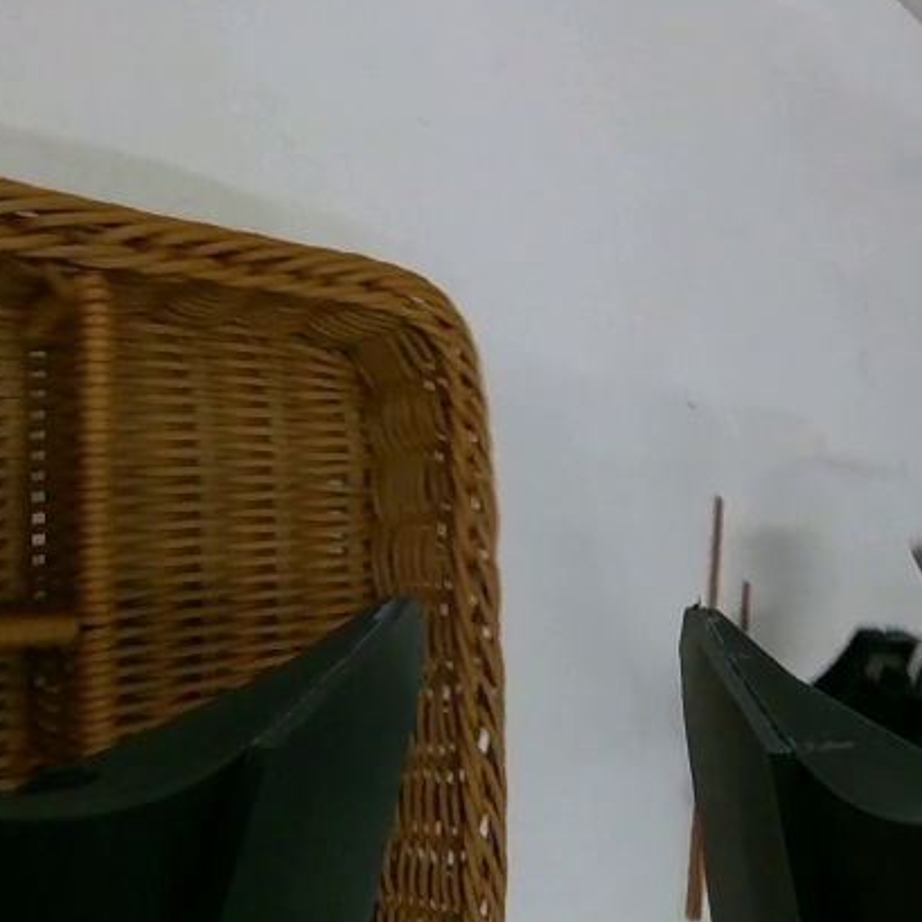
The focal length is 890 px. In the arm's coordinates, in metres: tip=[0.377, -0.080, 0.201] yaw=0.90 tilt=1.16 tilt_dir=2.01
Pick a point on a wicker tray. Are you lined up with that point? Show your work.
Wicker tray: at (181, 440)
Going straight down, the gripper lands at: (152, 607)
Error right in the picture ≈ 0.006 m
Error up in the picture ≈ 0.053 m
Picture right, in the arm's axes = (cos(yaw), sin(yaw)) = (cos(0.90), sin(0.90)) = (0.622, 0.783)
Picture up, in the arm's axes = (-sin(yaw), cos(yaw)) = (-0.783, 0.622)
Move = error right × picture right + error up × picture up = 0.006 × (0.622, 0.783) + 0.053 × (-0.783, 0.622) = (-0.038, 0.038) m
Goal = tip + move = (0.377, -0.080) + (-0.038, 0.038) = (0.339, -0.042) m
Distance to move = √((-0.038)² + 0.038²) = 0.054 m
Lined up (within 0.02 m)? 0.054 ≥ 0.02, so no
